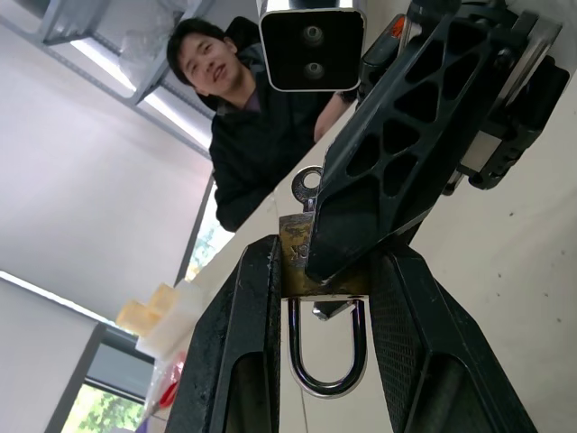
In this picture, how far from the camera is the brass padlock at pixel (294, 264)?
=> 9.4 centimetres or so.
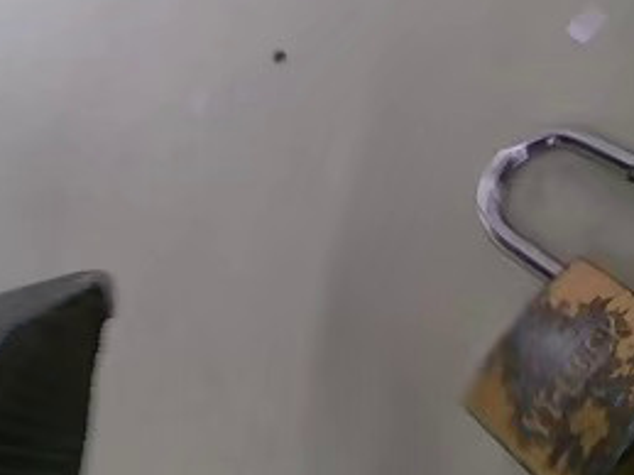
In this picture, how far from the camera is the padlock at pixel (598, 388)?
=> 10.1 centimetres or so.
